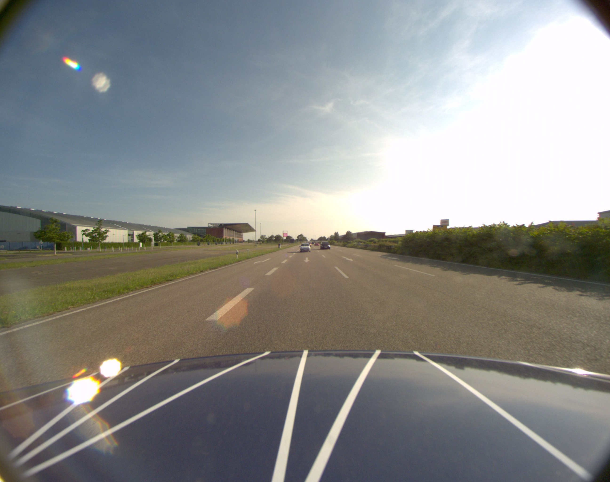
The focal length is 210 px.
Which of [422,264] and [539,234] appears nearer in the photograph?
[539,234]

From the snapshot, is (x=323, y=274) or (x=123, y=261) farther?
(x=123, y=261)

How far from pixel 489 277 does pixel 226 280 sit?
11.4 m

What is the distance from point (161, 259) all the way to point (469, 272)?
36.6 m

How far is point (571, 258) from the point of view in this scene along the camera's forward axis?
8319 mm

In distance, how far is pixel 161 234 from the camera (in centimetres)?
7142

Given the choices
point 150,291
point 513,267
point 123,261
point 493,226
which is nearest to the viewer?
point 150,291

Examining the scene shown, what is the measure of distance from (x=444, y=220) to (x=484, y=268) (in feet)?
205

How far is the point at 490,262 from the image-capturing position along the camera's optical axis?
10.5m

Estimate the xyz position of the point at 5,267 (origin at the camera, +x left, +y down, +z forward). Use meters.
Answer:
(29.93, 2.43, 21.32)

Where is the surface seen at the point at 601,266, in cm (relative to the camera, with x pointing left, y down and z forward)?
(-1013, 78, 736)

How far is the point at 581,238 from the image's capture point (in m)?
7.97

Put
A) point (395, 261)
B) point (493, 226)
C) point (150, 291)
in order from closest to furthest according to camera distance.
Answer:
1. point (150, 291)
2. point (493, 226)
3. point (395, 261)

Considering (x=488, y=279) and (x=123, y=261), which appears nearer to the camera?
(x=488, y=279)

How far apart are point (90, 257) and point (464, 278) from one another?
46.4m

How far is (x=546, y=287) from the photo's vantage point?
22.3 feet

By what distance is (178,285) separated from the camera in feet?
29.7

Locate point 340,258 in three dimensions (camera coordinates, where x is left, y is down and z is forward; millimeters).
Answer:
(-3291, 1393, 20367)

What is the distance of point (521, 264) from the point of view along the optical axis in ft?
32.1

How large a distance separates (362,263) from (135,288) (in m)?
12.4

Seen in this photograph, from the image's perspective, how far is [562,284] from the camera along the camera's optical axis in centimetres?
708

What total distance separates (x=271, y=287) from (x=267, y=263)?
32.0 feet

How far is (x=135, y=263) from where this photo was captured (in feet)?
88.4
